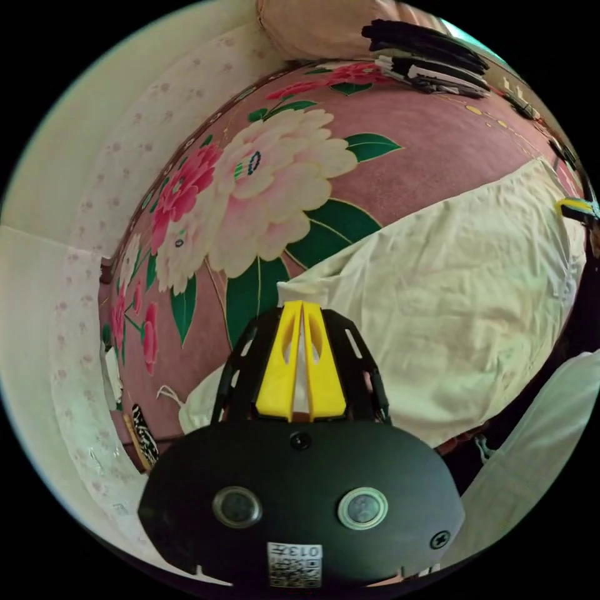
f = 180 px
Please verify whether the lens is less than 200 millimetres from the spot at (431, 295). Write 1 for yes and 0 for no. 1
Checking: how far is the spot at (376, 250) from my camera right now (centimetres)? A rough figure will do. 18 centimetres
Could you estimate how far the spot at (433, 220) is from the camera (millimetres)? 158 millimetres
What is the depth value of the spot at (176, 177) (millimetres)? 577 millimetres
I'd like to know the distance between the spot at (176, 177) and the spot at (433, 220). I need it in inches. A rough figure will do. 40 inches
